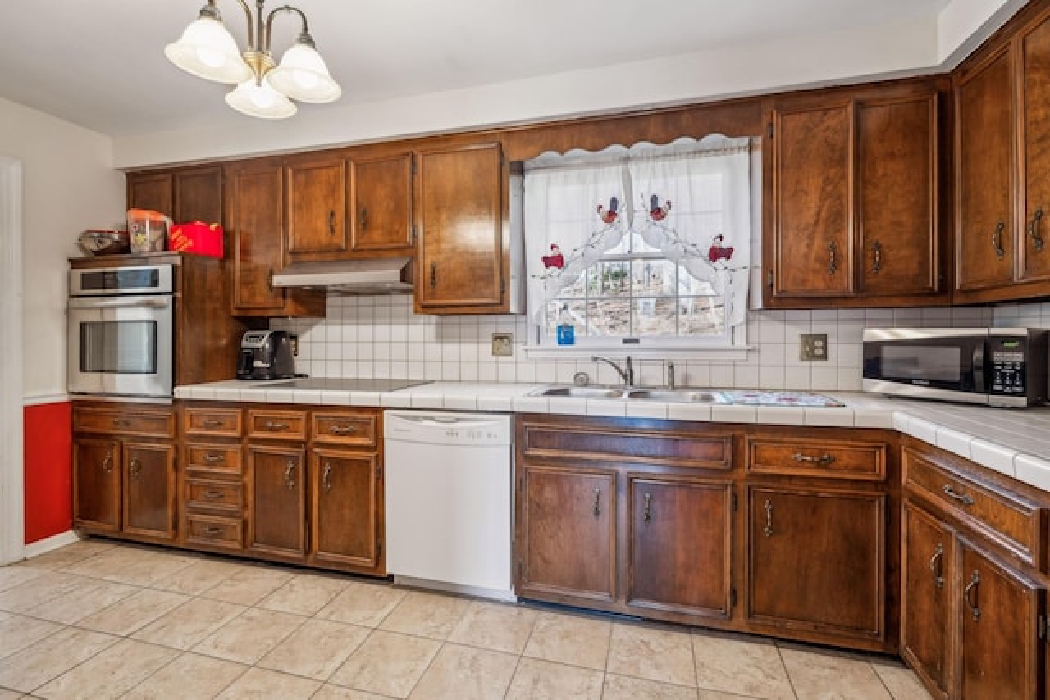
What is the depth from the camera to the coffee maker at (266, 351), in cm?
289.8
